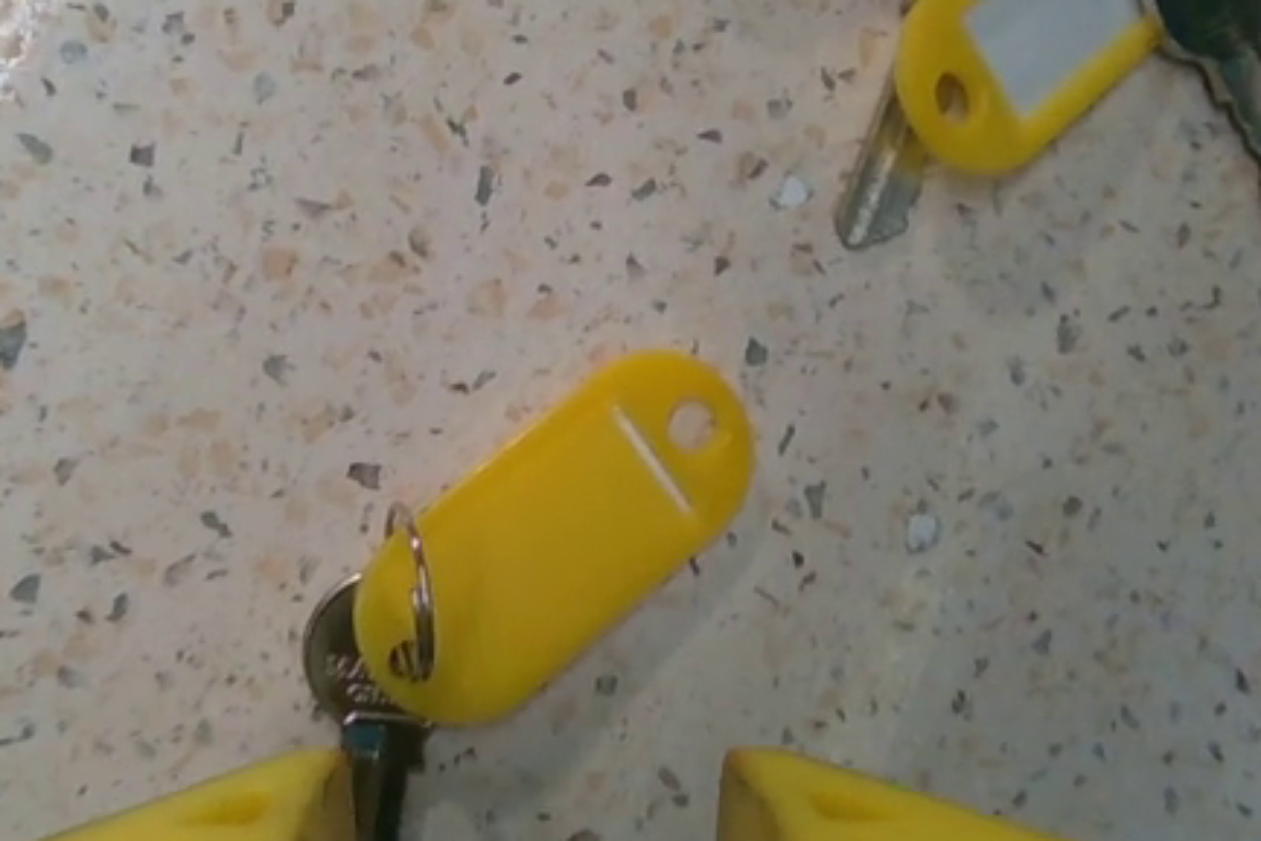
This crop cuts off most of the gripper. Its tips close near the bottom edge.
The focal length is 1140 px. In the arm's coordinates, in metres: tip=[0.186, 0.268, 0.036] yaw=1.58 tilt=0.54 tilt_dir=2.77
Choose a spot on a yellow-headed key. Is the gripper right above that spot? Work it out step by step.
Yellow-headed key: pixel (1035, 24)
Spot straight below the gripper: (485, 731)
Offset right in the image ≈ 0.065 m
Offset up in the image ≈ 0.076 m
Image right, in the arm's axes = (cos(yaw), sin(yaw)) = (cos(1.58), sin(1.58)) = (-0.009, 1.000)
Image up, in the arm's axes = (-sin(yaw), cos(yaw)) = (-1.000, -0.009)
Move = offset right * image right + offset up * image up = 0.065 * (-0.009, 1.000) + 0.076 * (-1.000, -0.009) = (-0.077, 0.064) m
Target = tip + move = (0.186, 0.268) + (-0.077, 0.064) = (0.109, 0.332) m
Distance to move = sqrt((-0.077)^2 + 0.064^2) = 0.100 m
Lined up (within 0.02 m)? 0.100 >= 0.02, so no
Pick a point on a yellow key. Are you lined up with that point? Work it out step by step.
Yellow key: pixel (578, 519)
Spot straight below the gripper: (485, 731)
Offset right in the image ≈ 0.010 m
Offset up in the image ≈ 0.021 m
Image right, in the arm's axes = (cos(yaw), sin(yaw)) = (cos(1.58), sin(1.58)) = (-0.009, 1.000)
Image up, in the arm's axes = (-sin(yaw), cos(yaw)) = (-1.000, -0.009)
Move = offset right * image right + offset up * image up = 0.010 * (-0.009, 1.000) + 0.021 * (-1.000, -0.009) = (-0.021, 0.010) m
Target = tip + move = (0.186, 0.268) + (-0.021, 0.010) = (0.165, 0.278) m
Distance to move = sqrt((-0.021)^2 + 0.010^2) = 0.023 m
Lined up (within 0.02 m)? 0.023 >= 0.02, so no
